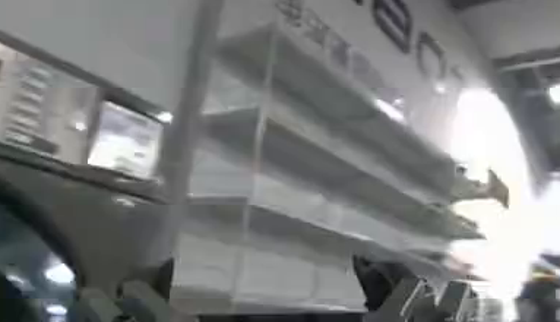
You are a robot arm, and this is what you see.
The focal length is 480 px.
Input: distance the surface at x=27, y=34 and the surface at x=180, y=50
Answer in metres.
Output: 0.52 m
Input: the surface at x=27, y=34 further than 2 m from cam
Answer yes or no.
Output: No
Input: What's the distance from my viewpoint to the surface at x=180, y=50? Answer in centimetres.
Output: 162 cm
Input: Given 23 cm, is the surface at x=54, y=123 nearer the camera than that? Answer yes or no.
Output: No
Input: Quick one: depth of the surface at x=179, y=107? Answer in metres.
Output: 1.61 m
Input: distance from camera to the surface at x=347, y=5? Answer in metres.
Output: 2.41 m
